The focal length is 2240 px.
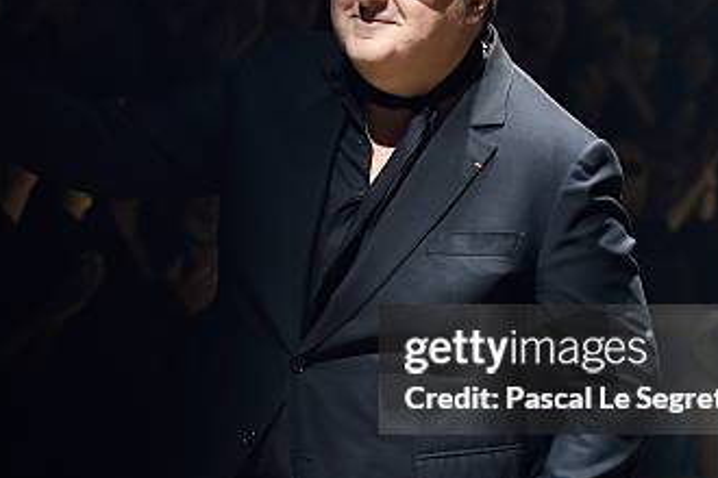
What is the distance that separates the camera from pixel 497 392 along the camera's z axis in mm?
3068

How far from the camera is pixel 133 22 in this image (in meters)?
5.15

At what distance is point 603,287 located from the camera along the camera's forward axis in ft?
9.62

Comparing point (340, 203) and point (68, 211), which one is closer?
point (340, 203)

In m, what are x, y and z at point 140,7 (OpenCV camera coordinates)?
(-0.51, -0.54, 5.18)

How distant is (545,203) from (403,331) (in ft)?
0.83

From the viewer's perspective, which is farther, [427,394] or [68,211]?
[68,211]

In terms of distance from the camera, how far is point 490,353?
9.88ft

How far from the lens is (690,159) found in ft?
23.6

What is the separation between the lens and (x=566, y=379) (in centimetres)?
300

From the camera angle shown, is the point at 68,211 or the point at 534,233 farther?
the point at 68,211

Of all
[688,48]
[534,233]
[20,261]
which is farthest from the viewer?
[688,48]

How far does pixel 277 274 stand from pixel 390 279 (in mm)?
159

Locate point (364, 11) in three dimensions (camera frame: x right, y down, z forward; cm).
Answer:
(1, -30, 297)

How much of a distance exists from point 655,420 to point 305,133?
3.54 meters

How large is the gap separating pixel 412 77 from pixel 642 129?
409cm

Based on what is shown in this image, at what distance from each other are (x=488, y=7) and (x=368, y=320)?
458mm

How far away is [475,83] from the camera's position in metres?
3.08

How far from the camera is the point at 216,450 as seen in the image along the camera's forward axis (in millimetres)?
3071

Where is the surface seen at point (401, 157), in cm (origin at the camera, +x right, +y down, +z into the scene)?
(6, -11, 302)

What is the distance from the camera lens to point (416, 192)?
3010mm

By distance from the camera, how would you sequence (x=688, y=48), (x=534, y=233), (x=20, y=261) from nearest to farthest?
1. (x=534, y=233)
2. (x=20, y=261)
3. (x=688, y=48)

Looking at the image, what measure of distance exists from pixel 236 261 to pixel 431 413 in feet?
1.16
